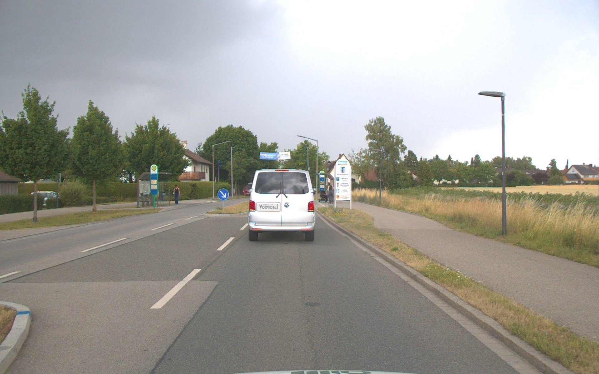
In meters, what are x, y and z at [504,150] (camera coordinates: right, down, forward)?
(5.88, -0.94, 14.80)

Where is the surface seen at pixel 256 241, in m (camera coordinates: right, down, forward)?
(-1.33, 1.53, 13.98)

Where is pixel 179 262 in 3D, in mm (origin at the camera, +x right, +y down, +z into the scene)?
(-2500, 1507, 10064)

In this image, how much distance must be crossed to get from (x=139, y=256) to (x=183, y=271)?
2.40 m

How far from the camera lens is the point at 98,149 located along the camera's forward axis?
31671 millimetres

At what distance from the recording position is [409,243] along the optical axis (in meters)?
13.4

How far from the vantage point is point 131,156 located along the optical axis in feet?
135

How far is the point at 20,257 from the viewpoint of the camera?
11.1 metres

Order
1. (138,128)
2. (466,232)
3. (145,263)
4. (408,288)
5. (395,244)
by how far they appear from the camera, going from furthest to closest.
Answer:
(138,128) > (466,232) > (395,244) > (145,263) > (408,288)

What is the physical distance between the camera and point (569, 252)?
11.4 metres

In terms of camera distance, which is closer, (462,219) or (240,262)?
(240,262)

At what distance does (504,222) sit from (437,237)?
6.42 feet

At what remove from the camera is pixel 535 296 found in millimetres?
7021

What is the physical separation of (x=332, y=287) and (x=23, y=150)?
2144cm

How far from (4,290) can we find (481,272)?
7644 mm

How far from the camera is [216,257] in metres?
10.9

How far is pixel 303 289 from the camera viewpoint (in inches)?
292

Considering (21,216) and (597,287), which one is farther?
(21,216)

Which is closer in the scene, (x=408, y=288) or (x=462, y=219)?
(x=408, y=288)

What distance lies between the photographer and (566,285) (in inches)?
312

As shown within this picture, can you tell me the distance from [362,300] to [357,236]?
795cm

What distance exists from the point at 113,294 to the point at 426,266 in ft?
17.1

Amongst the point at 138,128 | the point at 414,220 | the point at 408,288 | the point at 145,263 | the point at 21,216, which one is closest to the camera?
the point at 408,288
